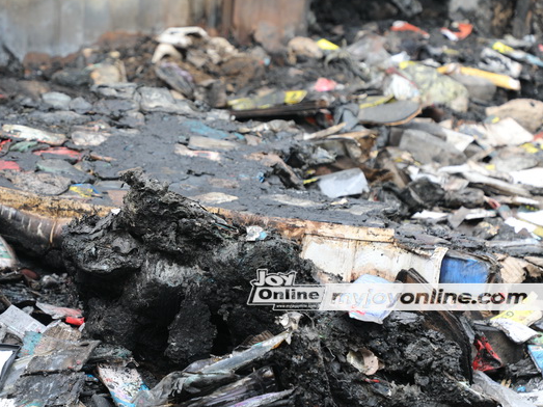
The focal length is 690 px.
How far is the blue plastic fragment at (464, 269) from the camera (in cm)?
424.2
